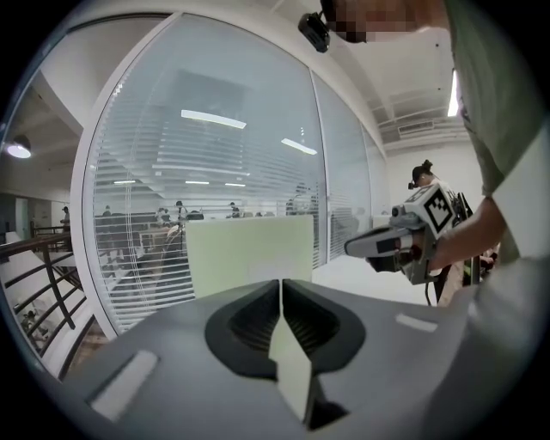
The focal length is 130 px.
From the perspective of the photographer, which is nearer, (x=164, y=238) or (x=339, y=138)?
(x=164, y=238)

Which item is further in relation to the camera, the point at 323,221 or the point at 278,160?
the point at 323,221

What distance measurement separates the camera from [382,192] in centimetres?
181.9

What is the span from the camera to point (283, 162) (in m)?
0.571

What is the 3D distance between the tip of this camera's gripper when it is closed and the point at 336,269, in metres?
0.730

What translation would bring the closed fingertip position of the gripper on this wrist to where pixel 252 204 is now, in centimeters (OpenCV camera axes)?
(-10.0, -10.1, 38.6)

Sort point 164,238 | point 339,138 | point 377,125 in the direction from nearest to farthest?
point 164,238, point 339,138, point 377,125

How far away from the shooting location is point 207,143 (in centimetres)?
37.4

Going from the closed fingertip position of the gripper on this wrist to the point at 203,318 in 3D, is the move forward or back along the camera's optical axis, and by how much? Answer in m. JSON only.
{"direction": "back", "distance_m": 0.056}

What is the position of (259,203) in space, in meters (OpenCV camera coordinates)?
(-0.067, -0.056, 0.513)

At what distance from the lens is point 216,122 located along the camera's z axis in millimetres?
380

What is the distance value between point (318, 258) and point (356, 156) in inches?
40.79

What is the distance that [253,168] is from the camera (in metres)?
0.490

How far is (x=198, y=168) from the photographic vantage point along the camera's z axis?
14.47 inches

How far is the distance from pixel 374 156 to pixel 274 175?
1.904 metres

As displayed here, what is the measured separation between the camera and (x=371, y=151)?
1460 mm

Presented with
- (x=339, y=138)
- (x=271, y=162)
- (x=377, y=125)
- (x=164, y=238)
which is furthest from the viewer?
(x=377, y=125)

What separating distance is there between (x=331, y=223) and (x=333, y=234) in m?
0.080

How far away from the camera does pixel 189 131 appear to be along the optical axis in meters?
0.331

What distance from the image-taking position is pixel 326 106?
0.789m

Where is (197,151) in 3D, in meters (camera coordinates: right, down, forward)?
(-0.255, -0.213, 0.358)

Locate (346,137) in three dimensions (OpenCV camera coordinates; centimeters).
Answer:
(62.9, -71.2, 96.0)

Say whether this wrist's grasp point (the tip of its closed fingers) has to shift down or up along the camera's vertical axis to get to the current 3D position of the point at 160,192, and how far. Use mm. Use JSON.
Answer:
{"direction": "up", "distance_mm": 127}

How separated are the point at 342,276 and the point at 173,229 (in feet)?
2.553

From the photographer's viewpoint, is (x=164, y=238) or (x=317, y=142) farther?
(x=317, y=142)

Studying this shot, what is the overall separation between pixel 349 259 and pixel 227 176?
909mm

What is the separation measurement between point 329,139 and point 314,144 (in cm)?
20.3
